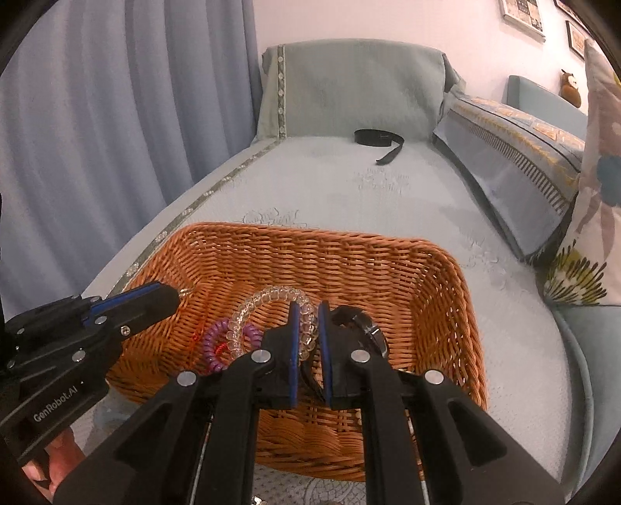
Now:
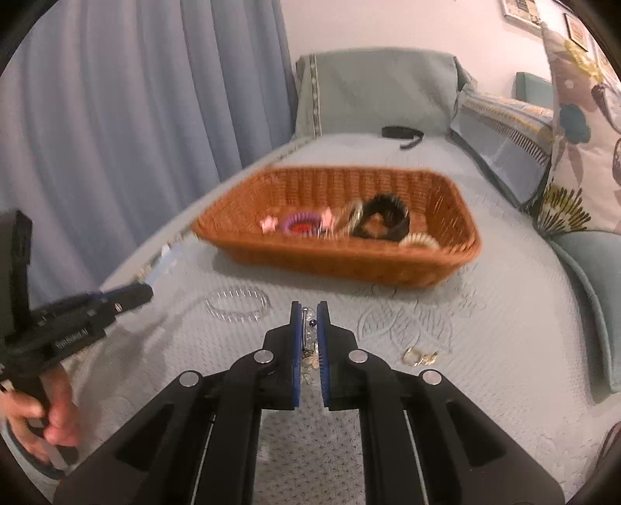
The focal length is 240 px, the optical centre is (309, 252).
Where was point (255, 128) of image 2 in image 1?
[209, 134]
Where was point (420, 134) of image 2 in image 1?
[399, 140]
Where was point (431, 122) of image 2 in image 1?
[412, 127]
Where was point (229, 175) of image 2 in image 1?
[175, 192]
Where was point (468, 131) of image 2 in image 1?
[456, 141]
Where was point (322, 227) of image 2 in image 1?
hidden
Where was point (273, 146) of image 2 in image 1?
[230, 153]
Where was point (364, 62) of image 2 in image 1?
[339, 56]
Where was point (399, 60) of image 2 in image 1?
[380, 55]
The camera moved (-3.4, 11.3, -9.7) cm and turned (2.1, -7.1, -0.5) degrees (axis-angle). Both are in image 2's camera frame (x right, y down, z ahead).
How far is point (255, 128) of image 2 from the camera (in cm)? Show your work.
Same point in image 1: (209, 134)
Lens distortion: too large to triangulate
Depth ≈ 83.0 cm
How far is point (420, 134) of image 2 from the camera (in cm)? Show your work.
Same point in image 1: (399, 140)
Lens distortion: too large to triangulate
Depth ≈ 81.8 cm
